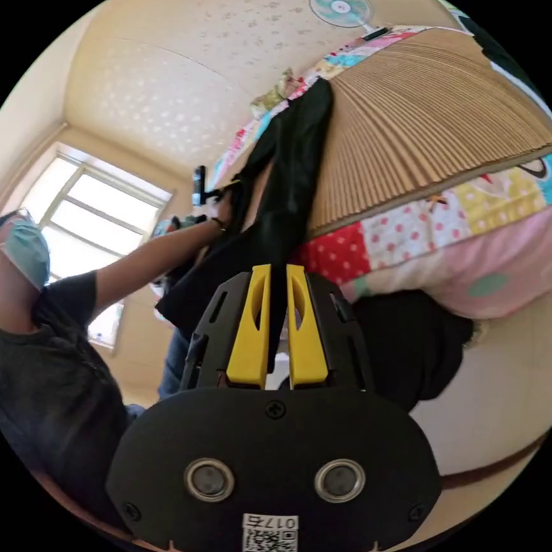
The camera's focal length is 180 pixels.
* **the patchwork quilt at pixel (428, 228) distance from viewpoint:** 0.162 metres
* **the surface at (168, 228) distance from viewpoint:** 0.746 metres
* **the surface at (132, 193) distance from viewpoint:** 1.710 metres
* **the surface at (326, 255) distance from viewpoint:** 0.266 metres
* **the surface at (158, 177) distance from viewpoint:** 1.814 metres
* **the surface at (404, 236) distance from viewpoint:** 0.186 metres
